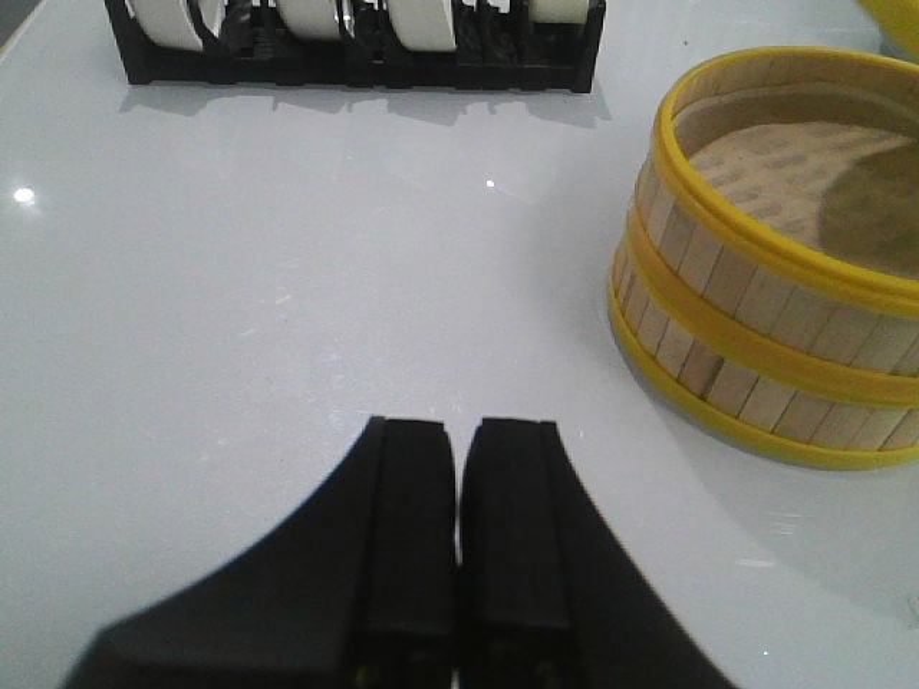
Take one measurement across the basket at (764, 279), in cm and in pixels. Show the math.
Actual size ≈ 22.9 cm
Edge pixels: (764, 49), (764, 451)
Apparent size = 451 − 49 = 402 px
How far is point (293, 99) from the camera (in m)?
0.600
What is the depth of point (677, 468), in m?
0.369
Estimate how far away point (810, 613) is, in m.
0.321
